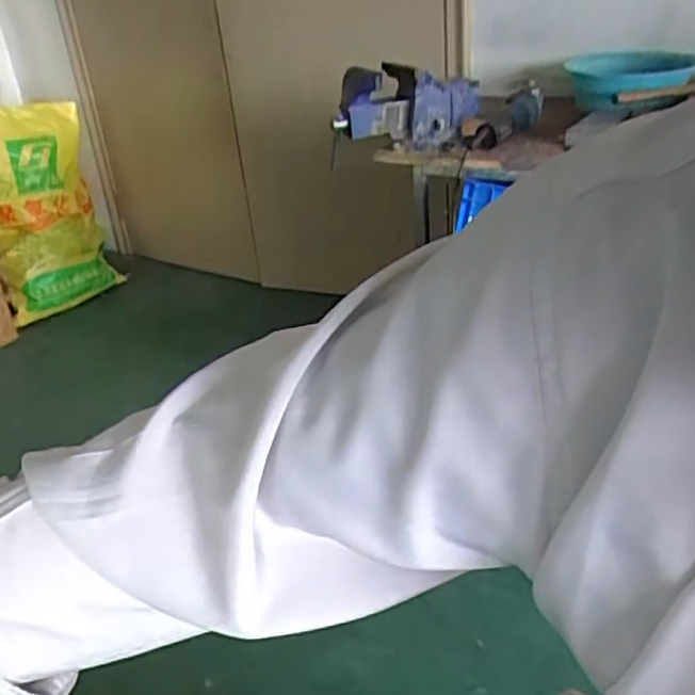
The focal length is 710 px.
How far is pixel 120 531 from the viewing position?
0.327 m

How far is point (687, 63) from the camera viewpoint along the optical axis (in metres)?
1.221

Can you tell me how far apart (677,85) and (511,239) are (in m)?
1.198

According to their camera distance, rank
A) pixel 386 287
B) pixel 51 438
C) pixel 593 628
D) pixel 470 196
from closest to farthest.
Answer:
pixel 593 628 → pixel 386 287 → pixel 470 196 → pixel 51 438

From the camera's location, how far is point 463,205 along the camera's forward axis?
1.248m

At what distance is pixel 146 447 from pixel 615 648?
21.5 cm

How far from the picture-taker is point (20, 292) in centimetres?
230.6

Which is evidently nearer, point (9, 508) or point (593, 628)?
point (593, 628)

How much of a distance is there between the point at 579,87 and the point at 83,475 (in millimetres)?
1217

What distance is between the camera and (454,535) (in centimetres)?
28.6

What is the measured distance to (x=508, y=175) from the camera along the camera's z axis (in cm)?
122.4

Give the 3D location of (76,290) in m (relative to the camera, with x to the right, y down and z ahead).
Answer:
(-0.916, -0.193, 2.391)

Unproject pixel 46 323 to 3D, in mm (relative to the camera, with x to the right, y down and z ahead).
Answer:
(-931, -74, 2189)

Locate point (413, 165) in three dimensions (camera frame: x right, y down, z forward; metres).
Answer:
(0.119, -0.329, 1.281)

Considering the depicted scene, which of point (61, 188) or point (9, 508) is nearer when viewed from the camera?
point (9, 508)

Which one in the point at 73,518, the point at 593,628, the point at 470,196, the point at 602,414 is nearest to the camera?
the point at 602,414

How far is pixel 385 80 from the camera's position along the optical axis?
3.841 feet

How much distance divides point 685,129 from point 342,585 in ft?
0.794

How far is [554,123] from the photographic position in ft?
4.212

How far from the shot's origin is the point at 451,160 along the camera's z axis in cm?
125.1

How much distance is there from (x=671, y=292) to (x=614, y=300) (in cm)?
1.8

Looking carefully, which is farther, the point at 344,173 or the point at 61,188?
the point at 61,188

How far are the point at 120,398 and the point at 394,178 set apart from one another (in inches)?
45.80
